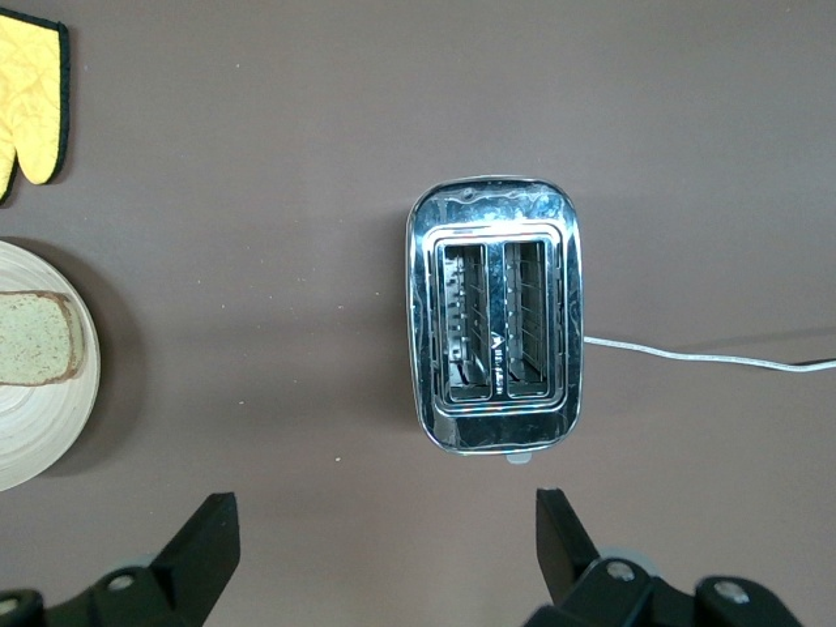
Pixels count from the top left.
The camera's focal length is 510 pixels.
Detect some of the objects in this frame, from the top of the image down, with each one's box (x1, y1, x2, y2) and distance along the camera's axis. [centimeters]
yellow oven mitt: [0, 8, 69, 202]; 57.6 cm
silver toaster: [406, 176, 584, 455]; 44.0 cm
white plate: [0, 242, 101, 491]; 61.3 cm
bread slice: [0, 291, 84, 387]; 58.7 cm

